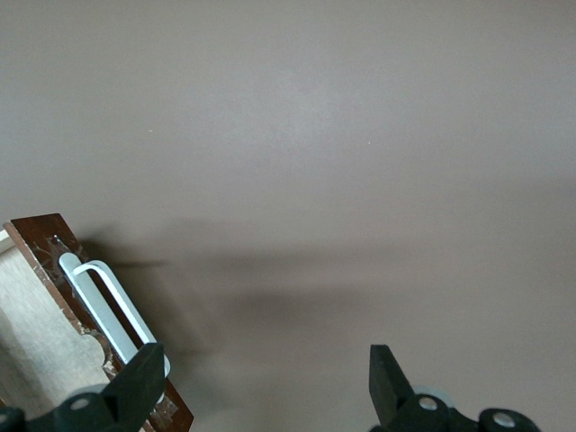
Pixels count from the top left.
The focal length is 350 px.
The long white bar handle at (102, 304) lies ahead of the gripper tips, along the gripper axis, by 22 centimetres.
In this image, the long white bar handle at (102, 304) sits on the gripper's left.
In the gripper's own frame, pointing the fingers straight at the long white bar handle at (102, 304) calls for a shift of 20 centimetres left and 8 centimetres down.
